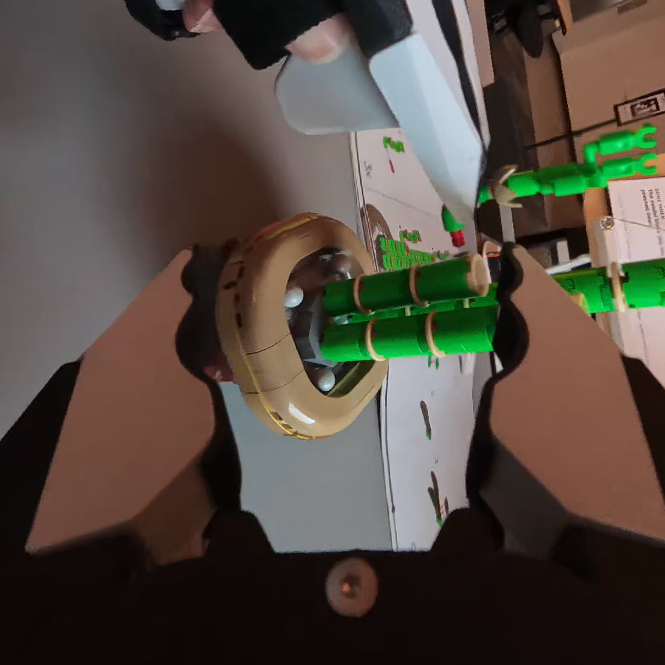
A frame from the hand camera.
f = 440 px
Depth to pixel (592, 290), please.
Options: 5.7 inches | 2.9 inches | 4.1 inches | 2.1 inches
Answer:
5.7 inches
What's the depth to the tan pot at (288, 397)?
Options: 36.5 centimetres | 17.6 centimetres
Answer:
17.6 centimetres
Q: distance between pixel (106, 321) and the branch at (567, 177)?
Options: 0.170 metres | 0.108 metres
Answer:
0.170 metres
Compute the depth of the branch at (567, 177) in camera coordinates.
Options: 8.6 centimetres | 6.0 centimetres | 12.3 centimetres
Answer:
12.3 centimetres
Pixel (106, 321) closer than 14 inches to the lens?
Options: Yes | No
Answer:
Yes
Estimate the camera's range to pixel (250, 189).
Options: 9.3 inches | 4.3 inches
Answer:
9.3 inches
